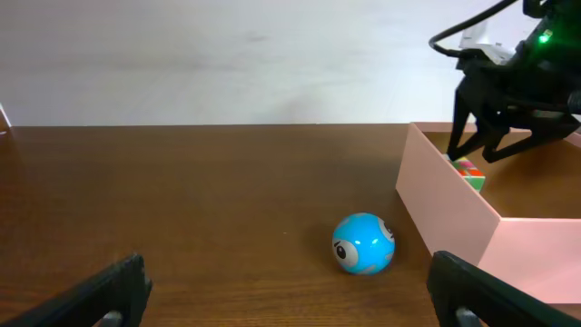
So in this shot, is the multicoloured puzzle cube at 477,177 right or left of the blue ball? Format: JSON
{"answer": "right"}
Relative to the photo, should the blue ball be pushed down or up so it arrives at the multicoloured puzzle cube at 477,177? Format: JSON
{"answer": "up"}
